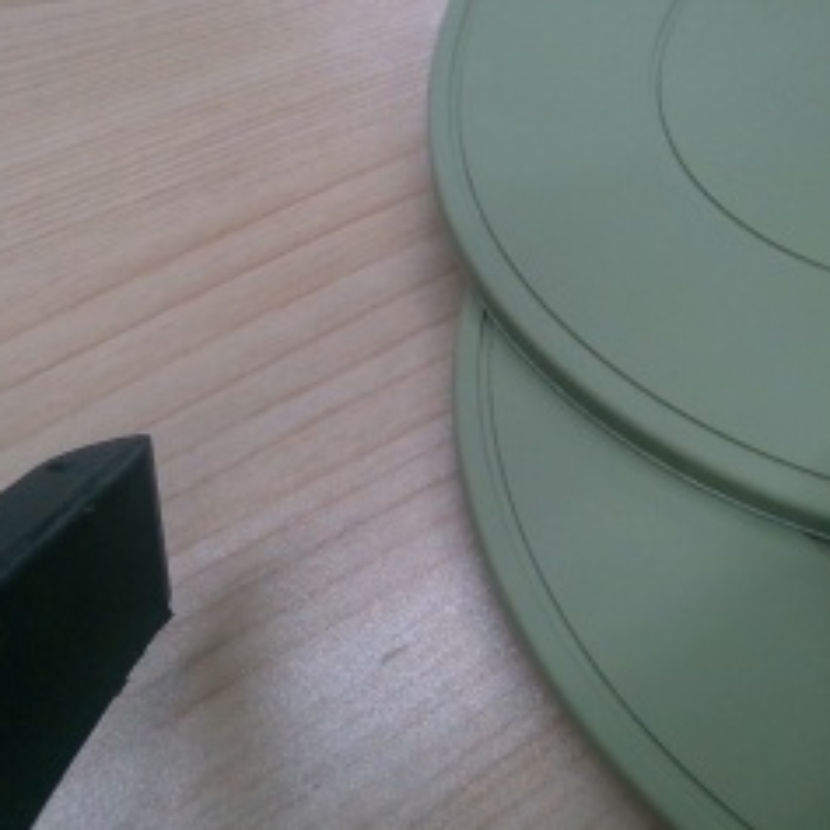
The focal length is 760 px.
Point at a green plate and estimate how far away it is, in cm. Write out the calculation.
Position in the image: (786, 723)
Edge pixels: (600, 740), (824, 544)
Size in the image = sqrt((824 - 600)^2 + (740 - 544)^2) = 298 px
Actual size ≈ 3.6 cm
Depth = focal length * actual size / size in the image = 760 * 3.6 / 298 = 9.2 cm
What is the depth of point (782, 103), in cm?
12.7
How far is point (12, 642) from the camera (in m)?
0.062
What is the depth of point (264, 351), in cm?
13.2
